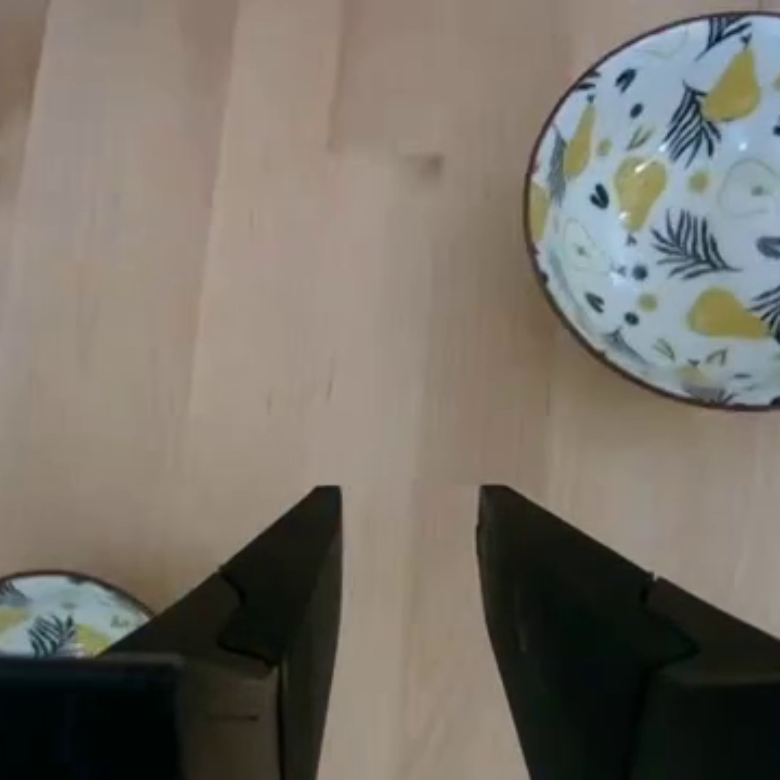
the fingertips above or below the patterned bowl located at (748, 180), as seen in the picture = Below
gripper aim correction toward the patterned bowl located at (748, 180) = Right: 5.4 inches, up: 1.7 inches
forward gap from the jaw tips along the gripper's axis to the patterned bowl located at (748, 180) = 6.3 inches
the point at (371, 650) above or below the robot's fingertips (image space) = Below
